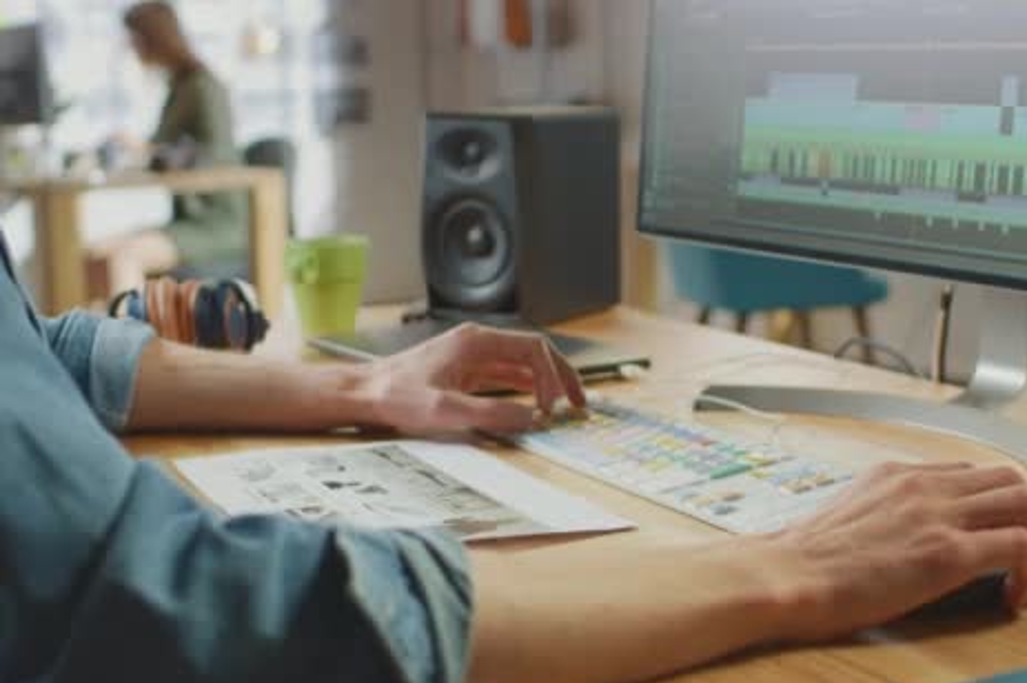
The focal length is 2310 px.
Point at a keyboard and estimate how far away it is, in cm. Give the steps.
Location: (688, 466)
Edges: (515, 440), (830, 497)
Apparent span = √((830 - 515)² + (497 - 440)²) = 320 px
Physical span ≈ 20.5 cm
Depth = focal length × physical span / apparent span = 2310 × 20.5 / 320 = 148.0 cm
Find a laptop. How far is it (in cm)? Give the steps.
Location: (429, 329)
Edges: (309, 342), (646, 360)
Apparent span = √((646 - 309)² + (360 - 342)²) = 337 px
Physical span ≈ 27.4 cm
Depth = focal length × physical span / apparent span = 2310 × 27.4 / 337 = 187.8 cm
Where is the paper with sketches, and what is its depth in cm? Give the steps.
Location: (393, 491)
Edges: (176, 464), (628, 526)
Apparent span = √((628 - 176)² + (526 - 464)²) = 456 px
Physical span ≈ 28.5 cm
Depth = focal length × physical span / apparent span = 2310 × 28.5 / 456 = 144.4 cm
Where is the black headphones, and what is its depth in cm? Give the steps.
Location: (198, 313)
Edges: (114, 300), (269, 322)
Apparent span = √((269 - 114)² + (322 - 300)²) = 157 px
Physical span ≈ 12.6 cm
Depth = focal length × physical span / apparent span = 2310 × 12.6 / 157 = 185.4 cm
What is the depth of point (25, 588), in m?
1.060
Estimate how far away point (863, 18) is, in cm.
161.5
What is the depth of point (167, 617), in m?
1.069
